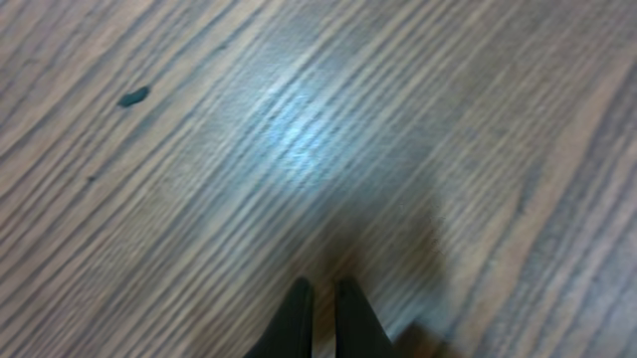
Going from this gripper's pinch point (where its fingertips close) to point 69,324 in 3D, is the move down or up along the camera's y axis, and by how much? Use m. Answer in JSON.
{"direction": "down", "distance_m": 0.020}

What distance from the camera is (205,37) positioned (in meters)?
0.12

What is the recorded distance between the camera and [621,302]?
113mm

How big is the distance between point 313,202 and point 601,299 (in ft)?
0.35

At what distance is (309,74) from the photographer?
12.2cm

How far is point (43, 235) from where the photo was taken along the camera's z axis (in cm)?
12.1

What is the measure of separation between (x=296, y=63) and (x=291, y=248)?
0.227 ft

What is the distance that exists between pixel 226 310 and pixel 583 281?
0.13m

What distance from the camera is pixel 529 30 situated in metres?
0.12

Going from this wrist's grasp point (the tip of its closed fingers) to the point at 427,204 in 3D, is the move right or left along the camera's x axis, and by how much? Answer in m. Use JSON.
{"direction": "right", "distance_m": 0.040}

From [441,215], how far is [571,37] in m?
0.08

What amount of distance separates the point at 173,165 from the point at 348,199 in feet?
0.22

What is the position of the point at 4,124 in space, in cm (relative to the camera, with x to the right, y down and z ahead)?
(-12.3, -2.2, 12.5)

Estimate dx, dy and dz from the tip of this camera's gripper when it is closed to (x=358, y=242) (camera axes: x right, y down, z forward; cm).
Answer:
(1.5, -1.1, 2.2)

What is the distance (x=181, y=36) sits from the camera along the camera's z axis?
0.12m

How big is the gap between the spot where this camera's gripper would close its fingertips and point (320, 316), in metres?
0.03

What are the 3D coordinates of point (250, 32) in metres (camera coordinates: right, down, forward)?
(-0.027, -0.057, 0.124)

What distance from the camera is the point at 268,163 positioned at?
0.12 m

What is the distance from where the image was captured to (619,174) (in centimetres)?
11.6

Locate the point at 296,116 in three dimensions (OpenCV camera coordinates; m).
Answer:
(-0.009, -0.024, 0.121)

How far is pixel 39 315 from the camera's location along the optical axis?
0.12 meters

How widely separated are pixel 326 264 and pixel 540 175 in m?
0.08
